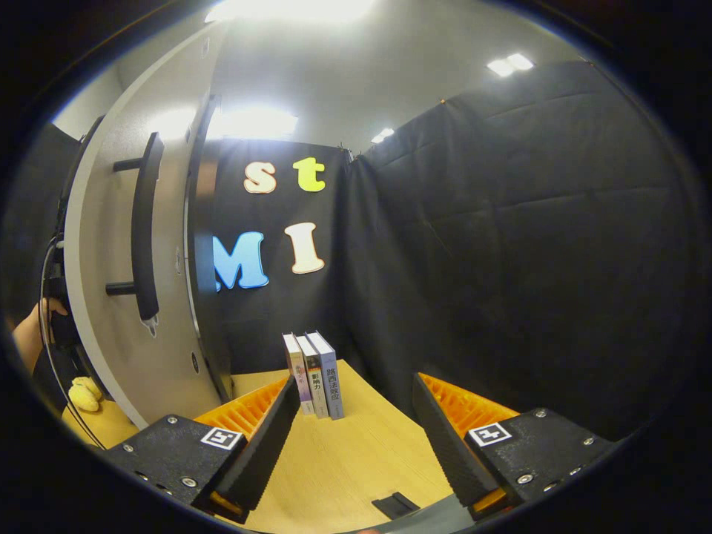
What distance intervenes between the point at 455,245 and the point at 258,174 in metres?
1.007

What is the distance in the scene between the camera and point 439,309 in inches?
31.31

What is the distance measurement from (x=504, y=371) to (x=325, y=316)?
0.803 meters

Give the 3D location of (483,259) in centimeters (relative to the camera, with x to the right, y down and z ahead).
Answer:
(40.0, -2.7, 67.1)

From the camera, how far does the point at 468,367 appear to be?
0.677 meters

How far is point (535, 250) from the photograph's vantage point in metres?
0.529

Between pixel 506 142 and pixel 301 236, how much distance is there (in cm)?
97.7

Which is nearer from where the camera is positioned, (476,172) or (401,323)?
(476,172)

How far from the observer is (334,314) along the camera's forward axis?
1.098 metres

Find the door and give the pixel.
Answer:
(100, 348)

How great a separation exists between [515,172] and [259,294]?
1115 mm

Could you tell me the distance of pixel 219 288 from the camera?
0.912m

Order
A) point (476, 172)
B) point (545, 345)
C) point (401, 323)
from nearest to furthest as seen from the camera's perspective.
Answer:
point (545, 345) → point (476, 172) → point (401, 323)

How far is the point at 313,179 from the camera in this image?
1.213 metres

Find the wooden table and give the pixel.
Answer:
(345, 460)

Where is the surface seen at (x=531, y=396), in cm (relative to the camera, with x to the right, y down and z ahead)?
(54.2, 44.4, 47.3)

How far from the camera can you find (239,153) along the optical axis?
3.406ft

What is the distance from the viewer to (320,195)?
3.962 feet

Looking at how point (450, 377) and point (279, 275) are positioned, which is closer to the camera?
point (450, 377)
